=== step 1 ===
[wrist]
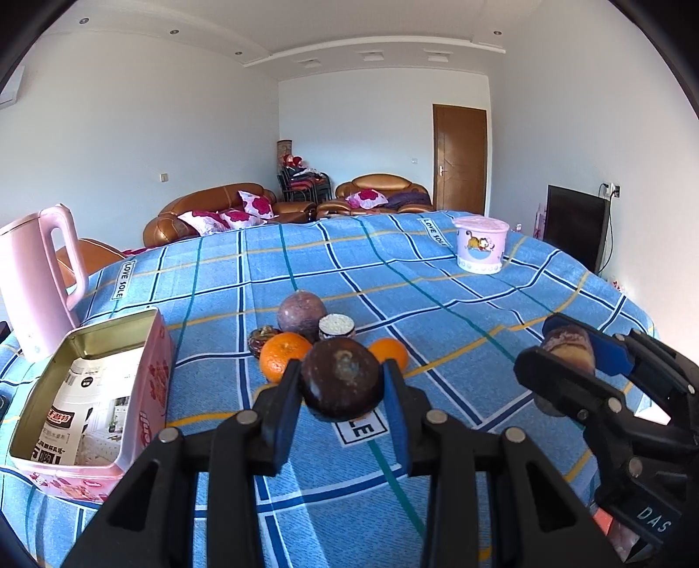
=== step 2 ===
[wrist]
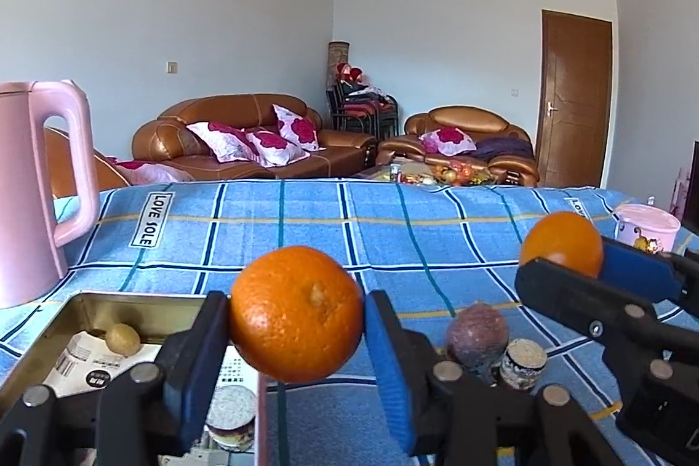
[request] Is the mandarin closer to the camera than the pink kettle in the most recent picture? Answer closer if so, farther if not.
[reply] closer
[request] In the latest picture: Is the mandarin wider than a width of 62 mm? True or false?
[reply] false
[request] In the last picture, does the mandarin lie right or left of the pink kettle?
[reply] right
